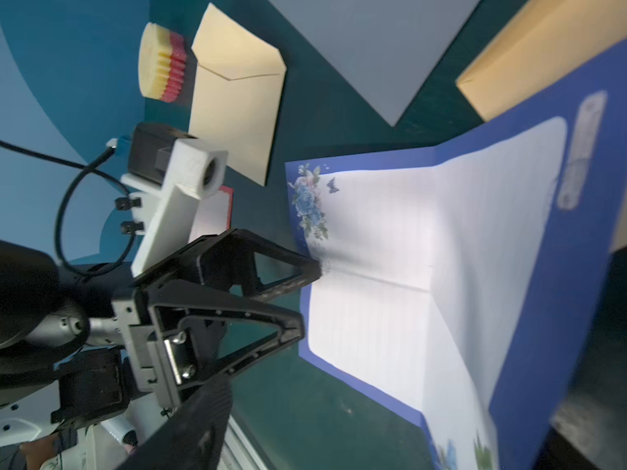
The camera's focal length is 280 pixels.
How close are the fingertips to the cream envelope at [239, 79], distance-wise (millimeters)? 333
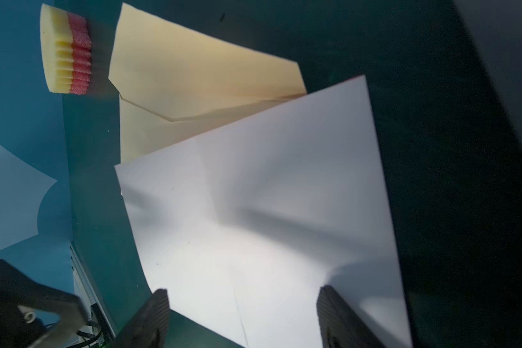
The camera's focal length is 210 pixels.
How close are the fingertips to the paper at [257, 205], distance-wise (millimeters)? 44
